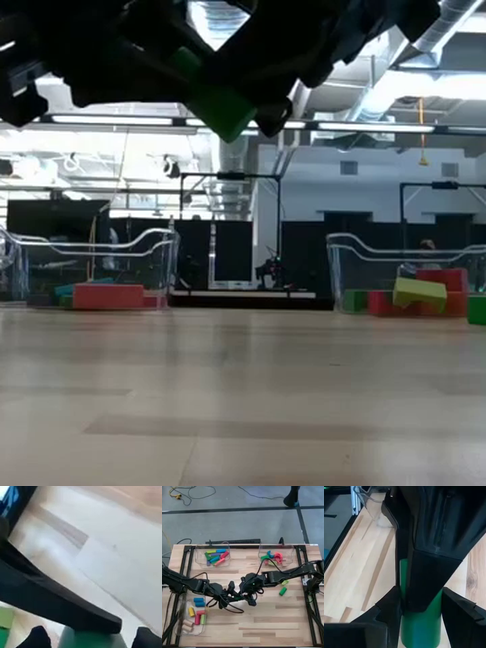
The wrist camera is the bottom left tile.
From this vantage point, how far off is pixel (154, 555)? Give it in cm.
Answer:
Estimated at 30.7 centimetres.
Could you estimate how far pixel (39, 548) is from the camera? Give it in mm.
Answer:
That's 469 millimetres.
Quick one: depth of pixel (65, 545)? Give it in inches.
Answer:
I'd estimate 16.7 inches.
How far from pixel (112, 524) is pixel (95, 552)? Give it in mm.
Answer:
Around 40 millimetres, point to point.
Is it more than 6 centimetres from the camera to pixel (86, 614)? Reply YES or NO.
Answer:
YES.
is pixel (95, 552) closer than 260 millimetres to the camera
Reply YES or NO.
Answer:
NO.
